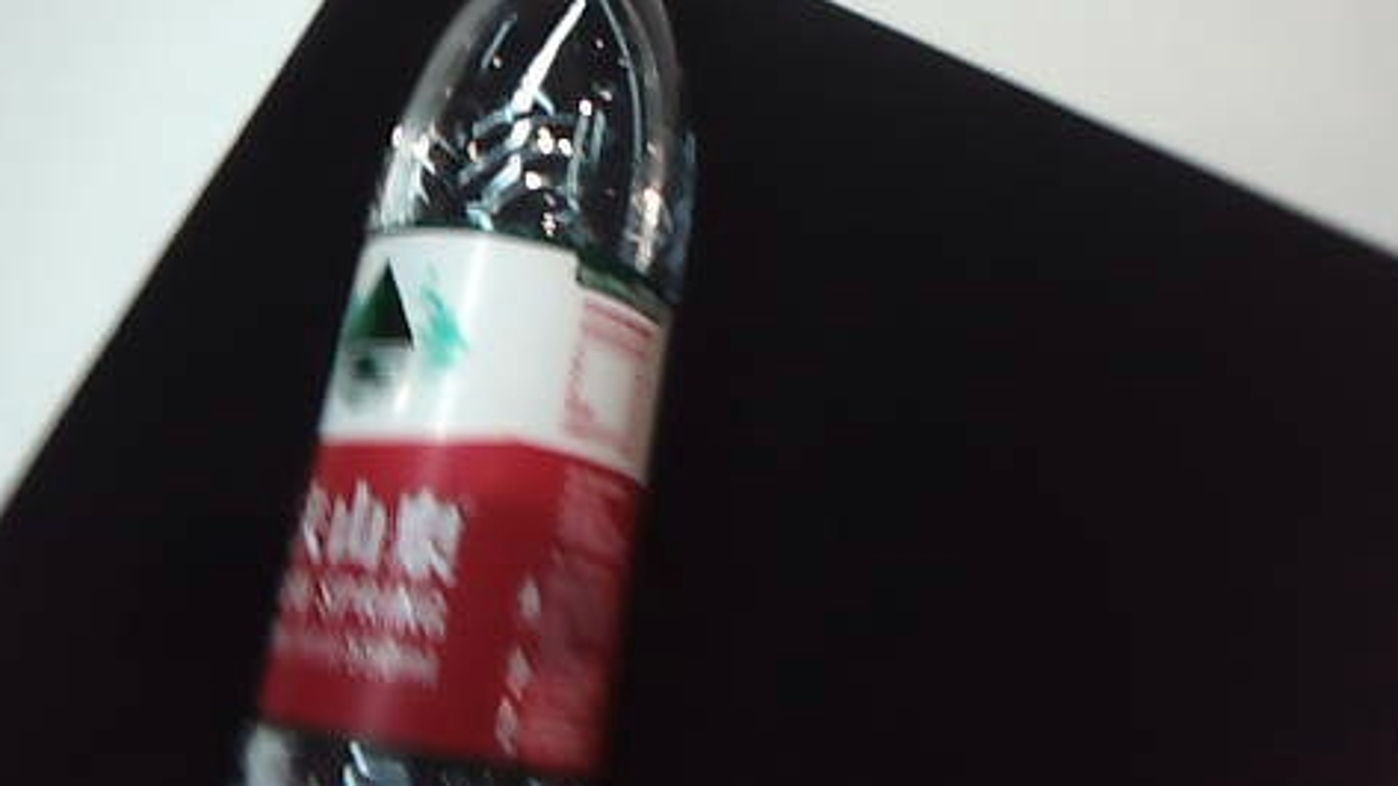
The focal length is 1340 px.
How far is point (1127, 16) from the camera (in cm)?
32.7
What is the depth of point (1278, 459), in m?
0.287
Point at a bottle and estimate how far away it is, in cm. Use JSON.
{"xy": [447, 630], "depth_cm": 21.8}
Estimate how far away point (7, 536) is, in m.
0.286
